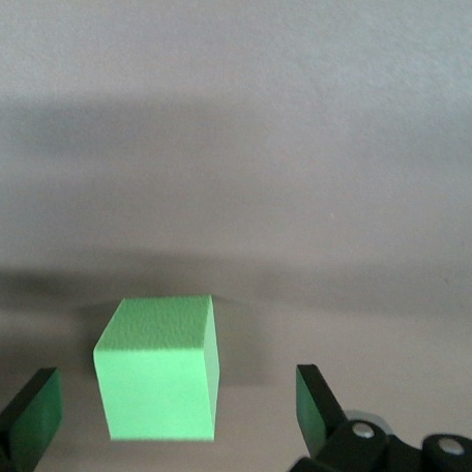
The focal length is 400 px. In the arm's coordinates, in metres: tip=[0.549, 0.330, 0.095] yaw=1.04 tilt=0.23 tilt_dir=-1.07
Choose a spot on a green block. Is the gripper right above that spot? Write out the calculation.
Green block: pixel (156, 348)
Going straight down, the gripper lands at: (206, 271)
Error right in the image ≈ -0.020 m
Error up in the image ≈ -0.017 m
Image right, in the arm's axes = (cos(yaw), sin(yaw)) = (cos(1.04), sin(1.04)) = (0.506, 0.862)
Image up, in the arm's axes = (-sin(yaw), cos(yaw)) = (-0.862, 0.506)
Move = error right × image right + error up × image up = -0.020 × (0.506, 0.862) + (-0.017) × (-0.862, 0.506) = (0.005, -0.026) m
Target = tip + move = (0.549, 0.330) + (0.005, -0.026) = (0.554, 0.304) m
Distance to move = √(0.005² + (-0.026)²) = 0.026 m
Lined up (within 0.02 m)? 0.026 ≥ 0.02, so no
